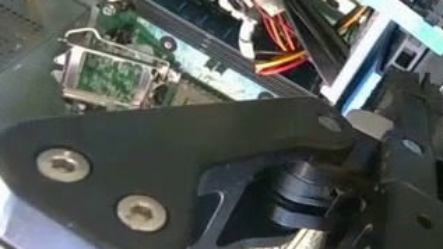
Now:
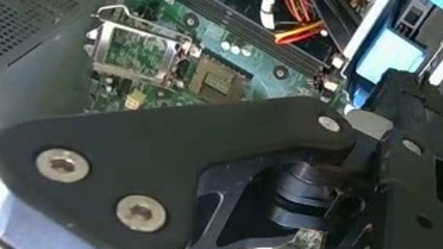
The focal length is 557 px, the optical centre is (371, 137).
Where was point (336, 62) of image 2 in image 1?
[324, 90]
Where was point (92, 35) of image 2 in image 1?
[60, 61]
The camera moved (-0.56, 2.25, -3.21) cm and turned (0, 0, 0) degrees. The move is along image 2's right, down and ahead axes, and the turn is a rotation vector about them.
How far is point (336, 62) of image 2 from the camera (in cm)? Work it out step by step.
Match in image 1: (324, 90)
Lens distortion: small
With the camera's turn undone = (324, 90) rotated by (0, 0, 0) degrees = (324, 90)
Disparity in y = 90 - 62 = 28 px
Pixels from centre = 90 - 137 = -47 px
Depth = (focal length * move down - pixels from centre * move ahead) / disparity = (557 * 2.25 - (-47) * (-3.21)) / 28 = (1253.25 - 150.87) / 28 = 1102.38 / 28 = 39.4 cm
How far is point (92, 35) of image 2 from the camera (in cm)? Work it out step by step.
Match in image 1: (60, 61)
Lens distortion: too large to triangulate
Depth by eye ~ 39.6 cm
